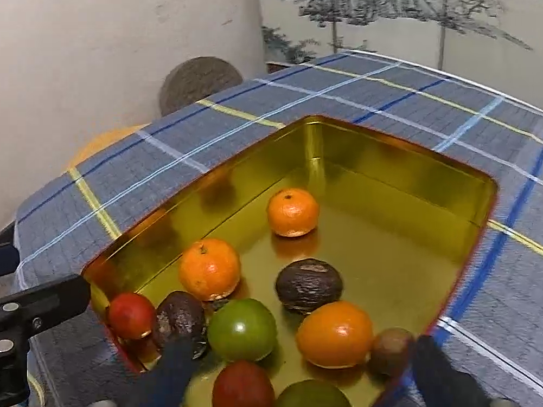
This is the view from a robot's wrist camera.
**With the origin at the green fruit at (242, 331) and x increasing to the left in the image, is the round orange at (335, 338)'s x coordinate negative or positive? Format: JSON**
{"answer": "negative"}

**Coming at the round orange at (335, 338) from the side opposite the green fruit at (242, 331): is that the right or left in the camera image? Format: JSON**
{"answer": "right"}

